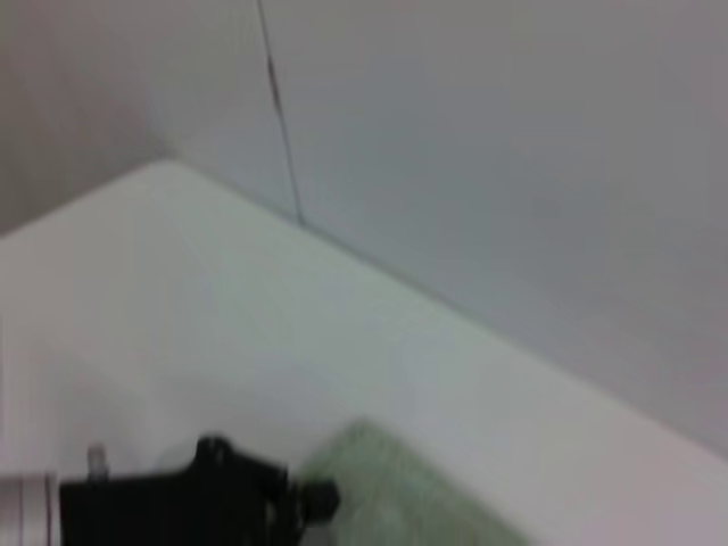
- distance from camera to the towel at [387, 478]? [cm]
- 41.1 cm
- Identify the one closer to the camera: the point at [701, 239] or the point at [259, 189].
- the point at [701, 239]
- i need the depth for the point at [470, 140]
[cm]
- 42.2 cm
- Of the point at [17, 279] and the point at [456, 98], is the latter farther from the camera?
- no
- Is the point at [278, 410] in excess of 20 cm from the lens?
- yes
- Give me the direct distance from the point at [17, 279] to the point at [278, 410]. [cm]
- 28.1 cm
